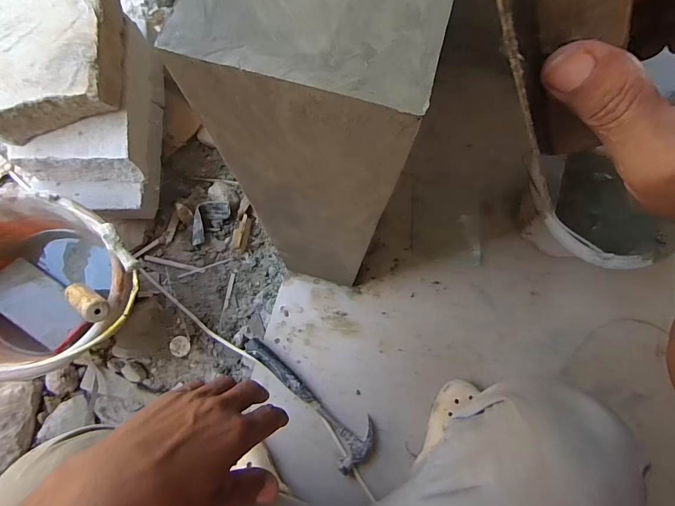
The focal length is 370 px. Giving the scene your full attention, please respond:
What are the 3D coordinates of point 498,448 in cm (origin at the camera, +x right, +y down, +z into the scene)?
(11.4, 13.9, 26.3)

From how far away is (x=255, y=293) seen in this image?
766mm

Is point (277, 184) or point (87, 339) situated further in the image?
point (87, 339)

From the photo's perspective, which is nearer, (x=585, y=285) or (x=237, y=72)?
(x=237, y=72)

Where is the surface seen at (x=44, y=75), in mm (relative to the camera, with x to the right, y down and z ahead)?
(-442, -268, 558)

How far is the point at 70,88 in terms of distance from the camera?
0.556m

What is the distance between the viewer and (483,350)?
2.263 ft

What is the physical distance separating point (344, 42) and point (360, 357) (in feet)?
1.933

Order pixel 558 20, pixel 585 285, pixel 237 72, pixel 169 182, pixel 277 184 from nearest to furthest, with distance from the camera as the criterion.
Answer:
1. pixel 558 20
2. pixel 237 72
3. pixel 277 184
4. pixel 585 285
5. pixel 169 182

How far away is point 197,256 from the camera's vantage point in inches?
30.53

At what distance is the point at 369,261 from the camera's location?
0.736 m

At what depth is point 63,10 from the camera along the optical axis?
57.7 cm

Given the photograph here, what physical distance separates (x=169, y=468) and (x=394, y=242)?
1.876 ft

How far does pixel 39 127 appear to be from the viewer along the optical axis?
0.610 metres

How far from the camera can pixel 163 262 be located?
77.2 cm

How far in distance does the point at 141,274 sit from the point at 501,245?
2.357ft

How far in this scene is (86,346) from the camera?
53.3 centimetres

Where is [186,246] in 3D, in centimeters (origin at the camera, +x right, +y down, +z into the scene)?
(-31.7, -1.3, 77.8)

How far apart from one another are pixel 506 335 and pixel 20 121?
35.65 inches

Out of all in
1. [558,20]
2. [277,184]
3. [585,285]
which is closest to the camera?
[558,20]

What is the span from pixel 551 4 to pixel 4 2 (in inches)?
31.51

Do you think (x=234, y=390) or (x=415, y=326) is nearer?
(x=234, y=390)

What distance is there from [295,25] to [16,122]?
65.2 centimetres
